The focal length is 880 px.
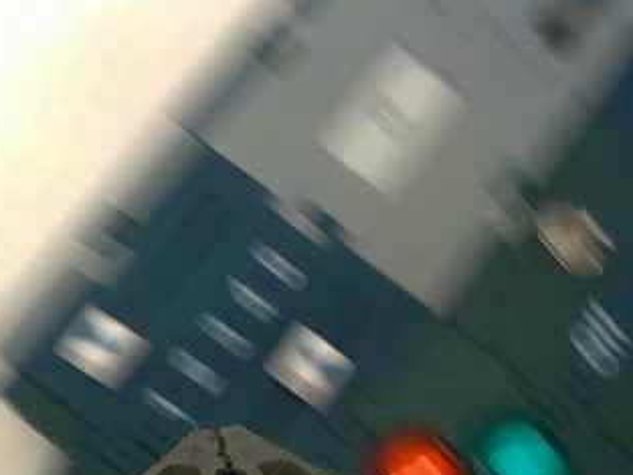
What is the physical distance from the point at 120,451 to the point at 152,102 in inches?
5.03

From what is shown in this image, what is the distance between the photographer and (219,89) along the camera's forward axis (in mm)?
319

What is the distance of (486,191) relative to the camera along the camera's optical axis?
327mm

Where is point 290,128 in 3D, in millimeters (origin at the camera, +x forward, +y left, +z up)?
(320, 11, 39)

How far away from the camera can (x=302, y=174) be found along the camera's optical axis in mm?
315

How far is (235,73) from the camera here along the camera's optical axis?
322 millimetres

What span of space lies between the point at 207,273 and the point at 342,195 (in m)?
0.056

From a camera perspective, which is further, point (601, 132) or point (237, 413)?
point (601, 132)

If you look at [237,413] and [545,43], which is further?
[545,43]

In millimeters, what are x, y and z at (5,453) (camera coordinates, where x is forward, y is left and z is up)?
(265, 99, -69)

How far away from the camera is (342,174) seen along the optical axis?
318mm

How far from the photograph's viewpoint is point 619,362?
0.315 meters

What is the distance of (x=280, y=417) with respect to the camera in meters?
0.285

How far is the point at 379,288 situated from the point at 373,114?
0.065m

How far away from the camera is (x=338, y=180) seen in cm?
31.7

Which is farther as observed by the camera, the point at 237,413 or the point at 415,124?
the point at 415,124

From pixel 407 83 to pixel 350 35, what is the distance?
28mm

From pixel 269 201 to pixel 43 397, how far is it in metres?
0.103

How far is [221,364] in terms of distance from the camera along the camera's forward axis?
28.6 cm

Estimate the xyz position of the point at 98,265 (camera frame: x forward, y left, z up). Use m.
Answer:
(0.289, 0.074, -0.009)

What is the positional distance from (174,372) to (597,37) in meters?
0.204
